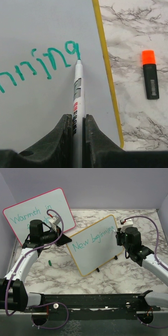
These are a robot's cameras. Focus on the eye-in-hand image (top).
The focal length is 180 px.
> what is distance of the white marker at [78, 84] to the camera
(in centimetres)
~16.8 cm
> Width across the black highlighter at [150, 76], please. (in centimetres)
~2.6 cm
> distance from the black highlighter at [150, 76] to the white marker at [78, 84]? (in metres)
~0.241 m
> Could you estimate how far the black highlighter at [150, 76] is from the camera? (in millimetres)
~364 mm
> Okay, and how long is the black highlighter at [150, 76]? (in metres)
~0.107 m
